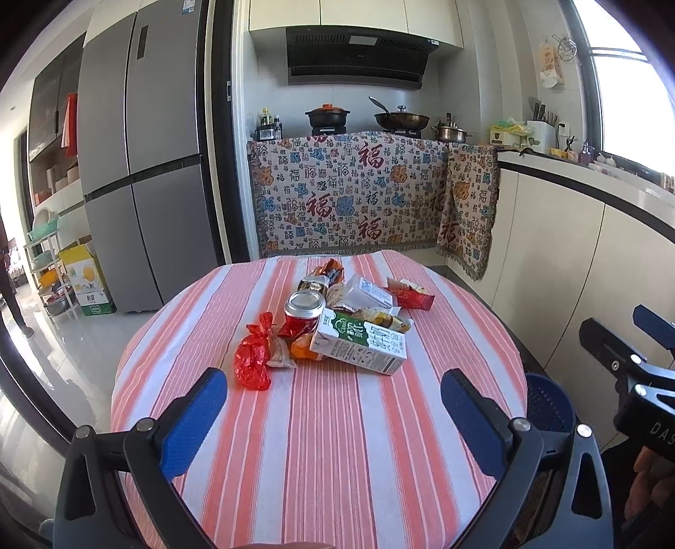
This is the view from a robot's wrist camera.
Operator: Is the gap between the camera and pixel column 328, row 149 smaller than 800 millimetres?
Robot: nope
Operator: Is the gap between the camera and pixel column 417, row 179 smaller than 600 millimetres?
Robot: nope
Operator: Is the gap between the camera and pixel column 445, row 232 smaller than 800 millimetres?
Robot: nope
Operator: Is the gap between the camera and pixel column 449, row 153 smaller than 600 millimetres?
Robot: nope
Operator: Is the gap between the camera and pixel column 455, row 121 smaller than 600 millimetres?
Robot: nope
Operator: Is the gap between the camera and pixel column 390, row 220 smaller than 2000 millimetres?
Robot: yep
